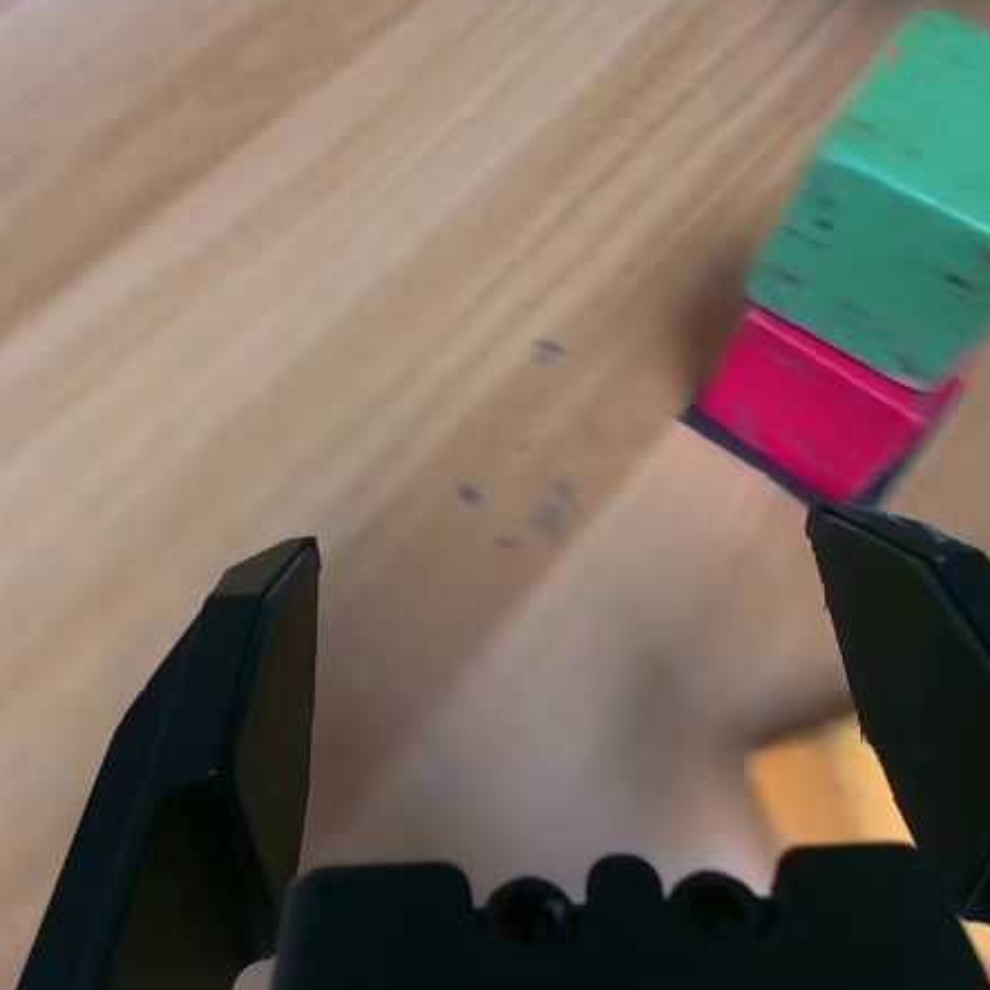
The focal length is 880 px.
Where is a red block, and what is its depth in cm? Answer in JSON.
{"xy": [787, 394], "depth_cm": 18.2}
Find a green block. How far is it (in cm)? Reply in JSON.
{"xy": [962, 170], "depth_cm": 13.5}
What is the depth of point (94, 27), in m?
0.255
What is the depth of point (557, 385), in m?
0.211
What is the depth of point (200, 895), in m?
0.077
